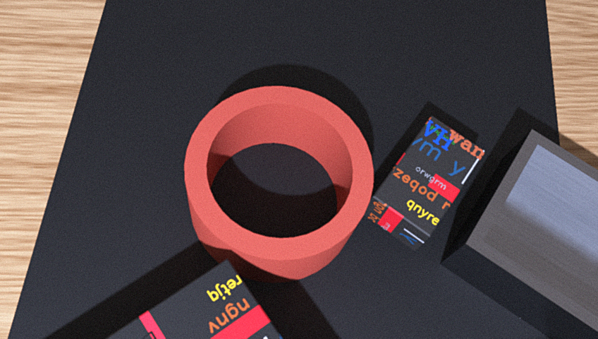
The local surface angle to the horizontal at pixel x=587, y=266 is 0°.
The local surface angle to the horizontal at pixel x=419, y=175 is 0°.
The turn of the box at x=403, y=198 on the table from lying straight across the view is 54°.
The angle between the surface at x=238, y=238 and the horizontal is 0°.
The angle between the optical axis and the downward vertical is 25°.
